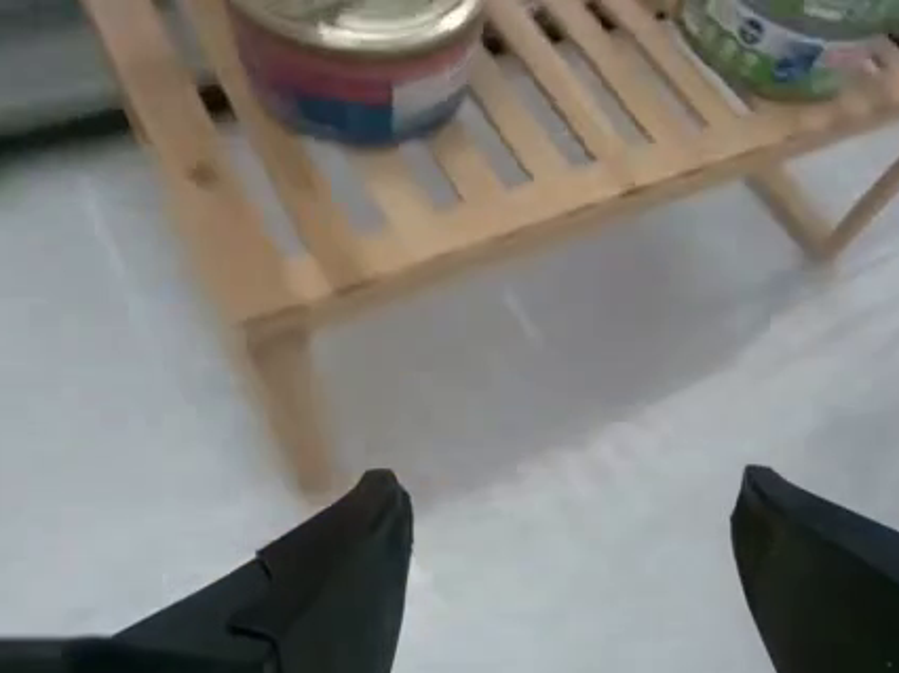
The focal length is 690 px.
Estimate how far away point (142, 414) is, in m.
0.35
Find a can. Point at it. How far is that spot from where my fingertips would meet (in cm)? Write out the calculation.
Where the fingertips would meet: pixel (569, 505), depth ≈ 11.0 cm
Can: pixel (357, 66), depth ≈ 20.4 cm
Forward = object depth - fingertip depth = 20.4 - 11.0 = 9.4 cm
Right of the fingertips ≈ -5.5 cm
Down from the fingertips ≈ -11.5 cm
Straight-line distance = sqrt(forward^2 + right^2 + down^2) = sqrt(9.4^2 + (-5.5)^2 + (-11.5)^2) = 15.8 cm
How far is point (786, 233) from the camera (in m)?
0.48
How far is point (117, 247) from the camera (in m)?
0.39
